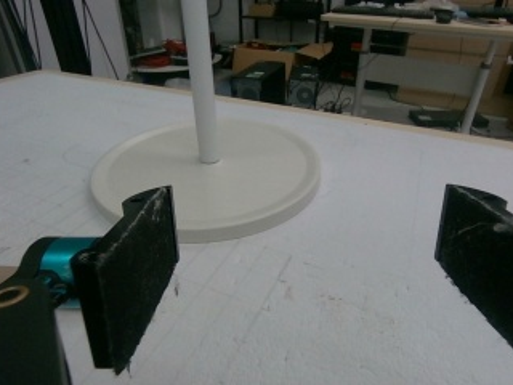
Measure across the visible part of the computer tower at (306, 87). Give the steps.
True span: about 15.1 cm
Edges: (289, 84), (318, 89)
Span in pixels = sqrt((318 - 289)^2 + (89 - 84)^2) = 29 px
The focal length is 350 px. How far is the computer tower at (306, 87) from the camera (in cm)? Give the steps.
Depth = focal length * true span / span in pixels = 350 * 15.1 / 29 = 182.2 cm
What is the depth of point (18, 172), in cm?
32.9
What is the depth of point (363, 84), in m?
2.00
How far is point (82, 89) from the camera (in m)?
0.56
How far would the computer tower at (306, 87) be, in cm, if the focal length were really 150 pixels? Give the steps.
Depth = focal length * true span / span in pixels = 150 * 15.1 / 29 = 78.1 cm
